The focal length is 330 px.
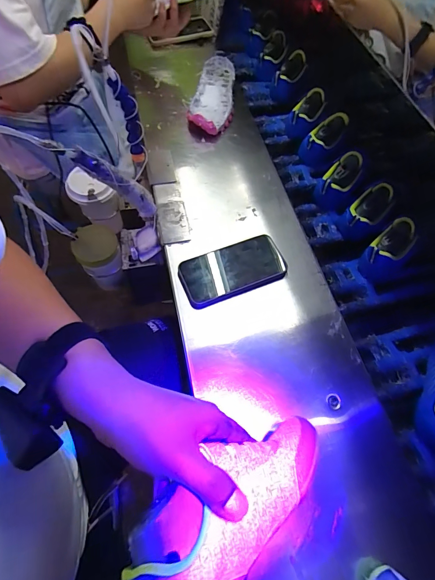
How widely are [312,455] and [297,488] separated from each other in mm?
31

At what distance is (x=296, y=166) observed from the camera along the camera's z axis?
70.1 cm

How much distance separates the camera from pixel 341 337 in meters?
0.489

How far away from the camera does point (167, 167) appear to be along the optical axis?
2.076 feet

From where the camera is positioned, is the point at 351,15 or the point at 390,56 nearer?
the point at 351,15

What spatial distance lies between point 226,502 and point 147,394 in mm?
92

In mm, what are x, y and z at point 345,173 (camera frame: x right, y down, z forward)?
(237, -215, 585)

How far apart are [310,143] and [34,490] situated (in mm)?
688

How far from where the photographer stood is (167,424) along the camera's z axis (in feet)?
0.825

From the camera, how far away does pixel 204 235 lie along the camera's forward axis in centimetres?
55.6

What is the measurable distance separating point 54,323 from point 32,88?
0.460m

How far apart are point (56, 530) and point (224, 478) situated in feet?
0.740

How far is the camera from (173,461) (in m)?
0.236

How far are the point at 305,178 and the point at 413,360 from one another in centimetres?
41.3

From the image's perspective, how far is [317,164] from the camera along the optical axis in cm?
71.4

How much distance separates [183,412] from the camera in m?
0.264

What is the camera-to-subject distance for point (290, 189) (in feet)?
2.224

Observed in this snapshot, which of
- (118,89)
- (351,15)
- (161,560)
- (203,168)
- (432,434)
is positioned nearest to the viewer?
(161,560)

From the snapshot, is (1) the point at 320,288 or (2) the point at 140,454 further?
(1) the point at 320,288

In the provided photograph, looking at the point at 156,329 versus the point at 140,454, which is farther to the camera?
the point at 156,329

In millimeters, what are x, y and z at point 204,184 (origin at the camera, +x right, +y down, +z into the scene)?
(-24, -201, 614)

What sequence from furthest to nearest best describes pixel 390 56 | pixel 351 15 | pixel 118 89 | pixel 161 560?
pixel 390 56
pixel 351 15
pixel 118 89
pixel 161 560

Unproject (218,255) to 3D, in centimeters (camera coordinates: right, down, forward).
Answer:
(0.2, -5.7, 52.5)
